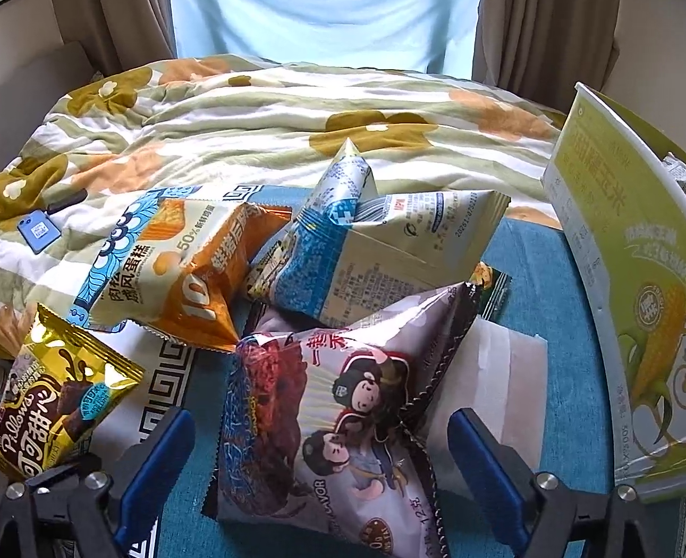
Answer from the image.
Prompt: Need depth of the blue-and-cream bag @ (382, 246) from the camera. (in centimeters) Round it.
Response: 13 cm

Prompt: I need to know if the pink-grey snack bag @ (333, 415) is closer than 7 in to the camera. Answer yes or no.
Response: yes

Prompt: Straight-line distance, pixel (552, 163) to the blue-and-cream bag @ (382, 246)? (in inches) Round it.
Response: 9 in

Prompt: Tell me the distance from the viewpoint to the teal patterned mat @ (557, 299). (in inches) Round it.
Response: 7 in

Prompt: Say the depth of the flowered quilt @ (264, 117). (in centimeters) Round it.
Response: 67 cm

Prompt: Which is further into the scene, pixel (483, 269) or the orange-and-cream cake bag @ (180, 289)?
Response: pixel (483, 269)

